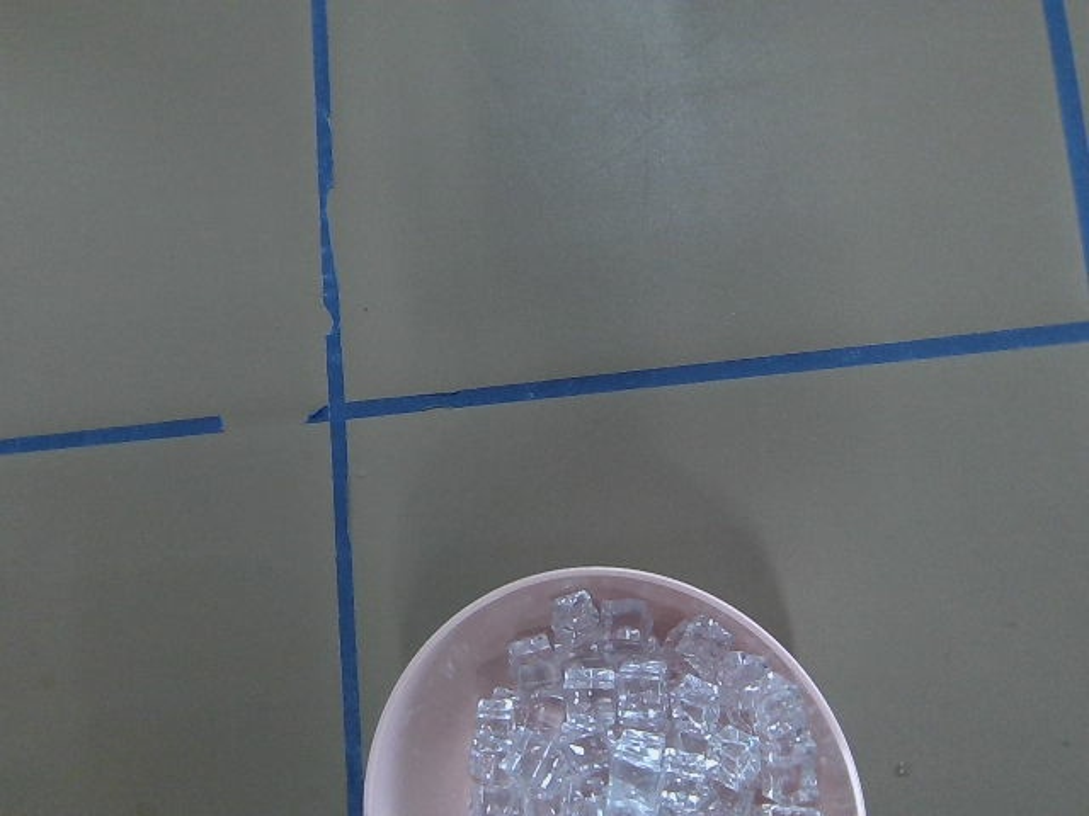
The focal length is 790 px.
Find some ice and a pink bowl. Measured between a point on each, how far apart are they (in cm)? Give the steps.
Ice: at (640, 679), depth ≈ 37.5 cm
Pink bowl: at (417, 777), depth ≈ 36.4 cm
Difference across the image ≈ 11.2 cm
Depth difference = 37.5 - 36.4 = 1.1 cm
Straight-line distance = √(difference across the image² + depth difference²) = √(11.2² + 1.1²) = 11.3 cm
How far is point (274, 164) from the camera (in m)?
0.477
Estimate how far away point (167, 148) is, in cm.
49.0
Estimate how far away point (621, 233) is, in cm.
43.6
